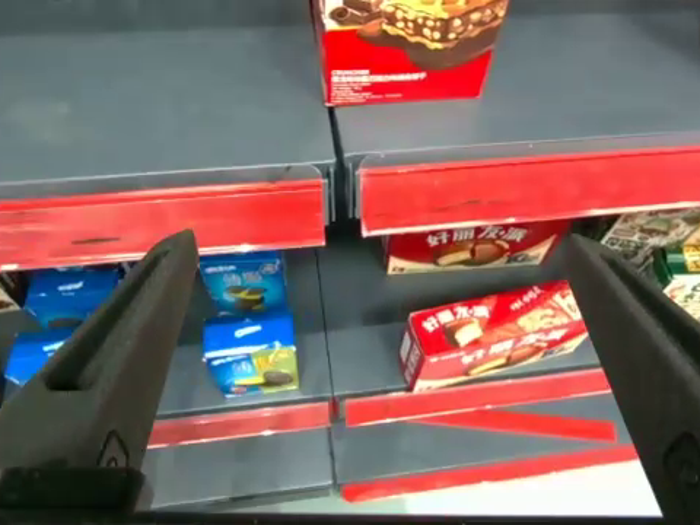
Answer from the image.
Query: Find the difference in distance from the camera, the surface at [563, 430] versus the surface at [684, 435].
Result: The depth gap between the surface at [684, 435] and the farther surface at [563, 430] is 939mm.
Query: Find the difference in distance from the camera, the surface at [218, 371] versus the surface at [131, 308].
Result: The depth gap between the surface at [131, 308] and the farther surface at [218, 371] is 463mm.
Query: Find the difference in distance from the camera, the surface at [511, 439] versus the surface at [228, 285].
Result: The depth gap between the surface at [228, 285] and the farther surface at [511, 439] is 382mm.
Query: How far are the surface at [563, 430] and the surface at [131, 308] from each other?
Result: Between the surface at [563, 430] and the surface at [131, 308], the distance is 1109mm.
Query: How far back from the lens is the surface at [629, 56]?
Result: The surface at [629, 56] has a depth from the camera of 329mm.
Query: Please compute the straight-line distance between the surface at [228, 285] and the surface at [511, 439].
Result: The straight-line distance between the surface at [228, 285] and the surface at [511, 439] is 721mm.
